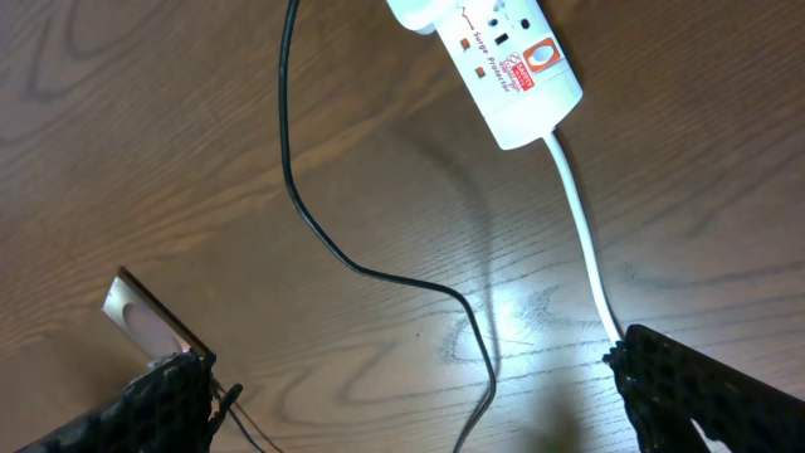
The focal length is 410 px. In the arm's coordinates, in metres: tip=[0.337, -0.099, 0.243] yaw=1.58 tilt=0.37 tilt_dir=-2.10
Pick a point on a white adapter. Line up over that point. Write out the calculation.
White adapter: pixel (496, 33)
Where the gripper would land: (502, 196)
Error right in the image: about -0.009 m
Error up in the image: about 0.118 m
Image right, in the arm's axes = (cos(yaw), sin(yaw)) = (cos(1.58), sin(1.58)) = (-0.009, 1.000)
Image up, in the arm's axes = (-sin(yaw), cos(yaw)) = (-1.000, -0.009)
Move = error right * image right + error up * image up = -0.009 * (-0.009, 1.000) + 0.118 * (-1.000, -0.009) = (-0.118, -0.010) m
Goal = tip + move = (0.337, -0.099) + (-0.118, -0.010) = (0.219, -0.109) m
Distance to move = sqrt((-0.118)^2 + (-0.010)^2) = 0.118 m
Lined up before moving (within 0.02 m)? 0.118 >= 0.02, so no
